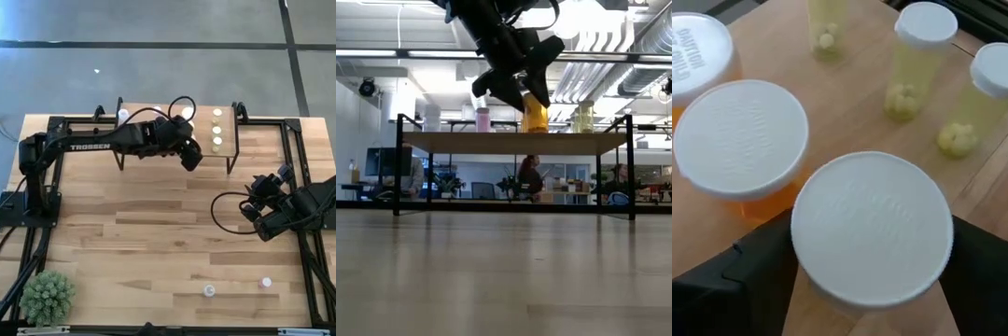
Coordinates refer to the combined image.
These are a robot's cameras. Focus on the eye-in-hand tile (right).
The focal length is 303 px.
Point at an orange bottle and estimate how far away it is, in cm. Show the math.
Position in the image: (871, 229)
Endpoints: (800, 194), (945, 266)
Apparent size = sqrt((945 - 800)^2 + (266 - 194)^2) = 162 px
True size ≈ 4.4 cm
Distance = focal length * true size / apparent size = 303 * 4.4 / 162 = 8.2 cm
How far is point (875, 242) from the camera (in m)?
0.080
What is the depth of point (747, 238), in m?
0.078
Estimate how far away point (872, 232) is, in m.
0.081
